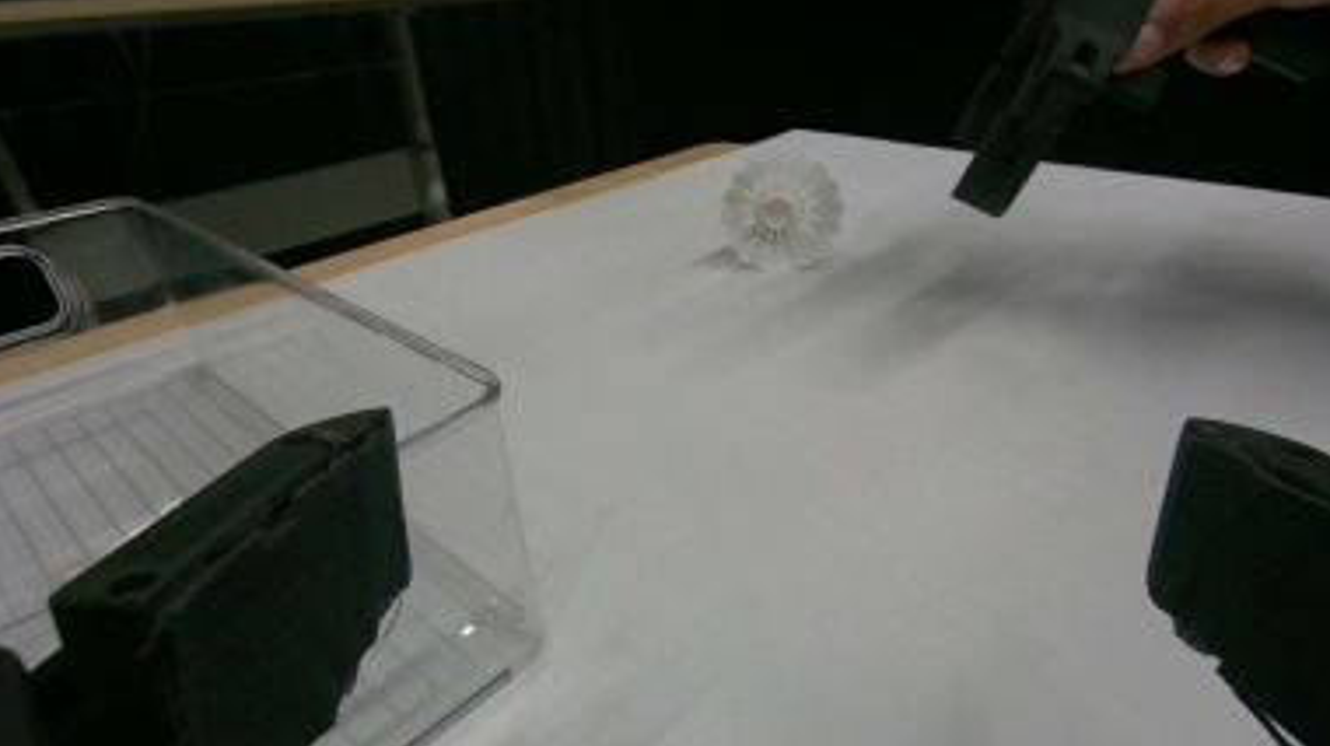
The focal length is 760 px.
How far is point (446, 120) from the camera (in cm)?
194.2
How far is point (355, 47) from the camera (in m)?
1.841
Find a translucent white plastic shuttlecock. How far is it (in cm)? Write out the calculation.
Pixel: (782, 201)
Edge pixels: (726, 211), (841, 211)
Apparent span = 841 - 726 = 115 px
Real span ~ 6.4 cm
Distance from the camera = focal length * real span / apparent span = 760 * 6.4 / 115 = 42.3 cm
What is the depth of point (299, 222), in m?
1.938
